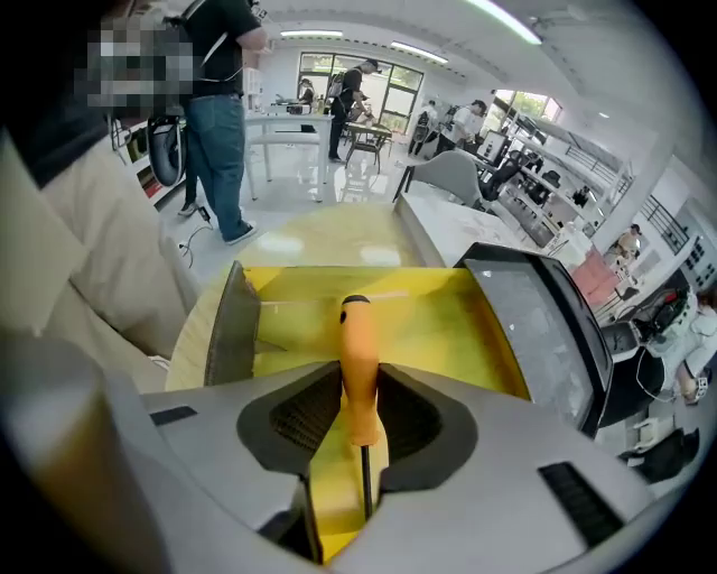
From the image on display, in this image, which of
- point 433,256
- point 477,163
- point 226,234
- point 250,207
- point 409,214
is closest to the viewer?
point 433,256

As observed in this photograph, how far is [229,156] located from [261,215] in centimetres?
70.1

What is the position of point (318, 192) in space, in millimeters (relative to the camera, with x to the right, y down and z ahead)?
(-439, -964, 1668)

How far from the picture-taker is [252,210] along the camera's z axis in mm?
1464

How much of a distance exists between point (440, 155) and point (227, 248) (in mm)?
1732

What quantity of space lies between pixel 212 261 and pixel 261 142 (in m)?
1.20

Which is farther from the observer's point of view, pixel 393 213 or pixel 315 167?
pixel 315 167

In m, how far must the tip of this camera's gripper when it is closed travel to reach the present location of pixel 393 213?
0.25

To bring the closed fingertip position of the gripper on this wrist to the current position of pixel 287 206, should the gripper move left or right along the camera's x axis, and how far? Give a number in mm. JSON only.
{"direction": "left", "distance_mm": 727}

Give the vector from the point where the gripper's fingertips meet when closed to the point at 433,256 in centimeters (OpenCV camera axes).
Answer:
(9.5, -8.5, 8.9)

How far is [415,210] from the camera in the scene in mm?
232

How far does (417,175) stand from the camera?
3.410ft

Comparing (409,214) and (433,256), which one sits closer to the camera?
(433,256)

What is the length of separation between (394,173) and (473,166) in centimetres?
225.0

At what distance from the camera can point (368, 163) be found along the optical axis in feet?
9.21

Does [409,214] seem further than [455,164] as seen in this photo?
No

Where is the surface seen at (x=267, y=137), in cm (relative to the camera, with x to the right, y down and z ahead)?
(-89.0, -139.8, 122.5)

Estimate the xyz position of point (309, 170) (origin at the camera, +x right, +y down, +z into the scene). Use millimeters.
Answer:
(-727, -1621, 2167)

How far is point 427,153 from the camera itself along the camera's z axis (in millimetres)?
4118

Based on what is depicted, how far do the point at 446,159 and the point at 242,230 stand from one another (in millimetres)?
1614

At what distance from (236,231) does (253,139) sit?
96.4cm

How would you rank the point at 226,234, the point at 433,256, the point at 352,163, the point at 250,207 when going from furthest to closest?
1. the point at 352,163
2. the point at 250,207
3. the point at 226,234
4. the point at 433,256

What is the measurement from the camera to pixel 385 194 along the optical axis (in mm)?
2120

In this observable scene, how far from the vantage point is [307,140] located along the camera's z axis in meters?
1.23

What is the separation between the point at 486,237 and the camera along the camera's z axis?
24.4 cm

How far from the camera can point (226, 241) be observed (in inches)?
45.72
